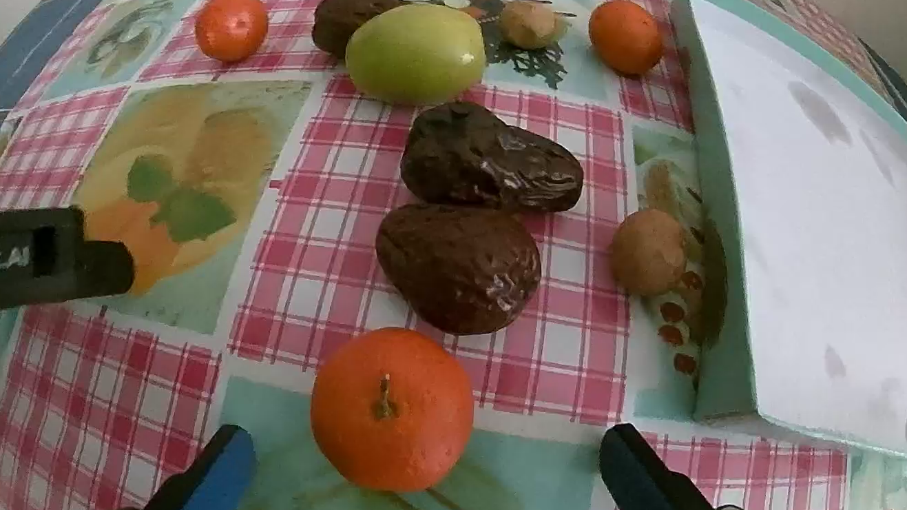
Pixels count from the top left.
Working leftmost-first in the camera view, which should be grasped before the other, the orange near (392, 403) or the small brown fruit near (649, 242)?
the orange
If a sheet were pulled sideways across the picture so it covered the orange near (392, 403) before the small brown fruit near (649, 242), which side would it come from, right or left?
left
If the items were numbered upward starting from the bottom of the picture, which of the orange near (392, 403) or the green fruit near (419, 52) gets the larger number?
the green fruit
